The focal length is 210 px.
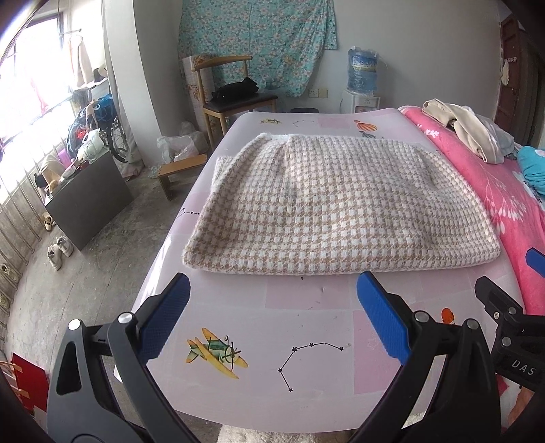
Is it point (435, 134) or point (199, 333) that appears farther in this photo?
point (435, 134)

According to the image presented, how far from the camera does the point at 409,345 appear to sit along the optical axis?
5.6cm

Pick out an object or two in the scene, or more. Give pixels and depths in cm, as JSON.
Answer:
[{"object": "pink mat", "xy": [306, 340], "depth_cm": 18.9}]

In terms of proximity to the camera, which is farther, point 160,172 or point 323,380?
point 160,172

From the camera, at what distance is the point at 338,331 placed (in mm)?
192

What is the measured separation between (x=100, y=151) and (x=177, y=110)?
728 millimetres

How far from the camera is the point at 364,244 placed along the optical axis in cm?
21.7

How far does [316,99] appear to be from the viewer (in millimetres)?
1650

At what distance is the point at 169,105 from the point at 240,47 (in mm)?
769

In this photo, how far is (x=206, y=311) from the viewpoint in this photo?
8.57 inches

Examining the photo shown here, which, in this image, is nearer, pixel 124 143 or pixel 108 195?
pixel 108 195

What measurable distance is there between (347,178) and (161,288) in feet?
0.97

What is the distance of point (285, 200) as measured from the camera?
0.28 metres

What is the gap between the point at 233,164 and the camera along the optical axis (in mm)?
332

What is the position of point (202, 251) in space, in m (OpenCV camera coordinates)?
(-0.085, 0.041, 0.239)

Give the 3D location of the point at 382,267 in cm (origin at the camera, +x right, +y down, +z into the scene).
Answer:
(12.4, 5.6, 21.0)

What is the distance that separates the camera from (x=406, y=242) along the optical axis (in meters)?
0.21

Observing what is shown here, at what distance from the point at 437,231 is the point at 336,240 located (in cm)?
15.9
